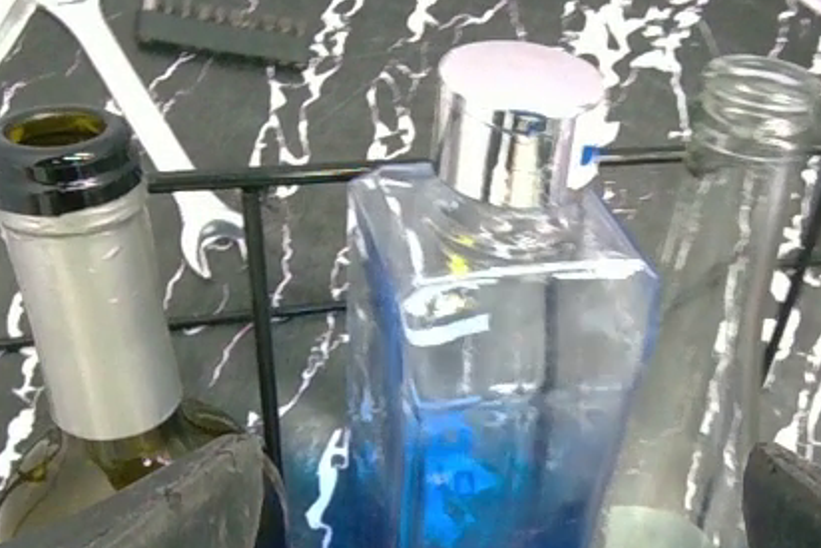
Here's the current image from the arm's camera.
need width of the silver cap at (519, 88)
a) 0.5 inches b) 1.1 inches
b)
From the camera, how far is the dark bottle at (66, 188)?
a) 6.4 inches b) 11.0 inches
a)
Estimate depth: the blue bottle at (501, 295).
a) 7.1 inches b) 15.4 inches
a)
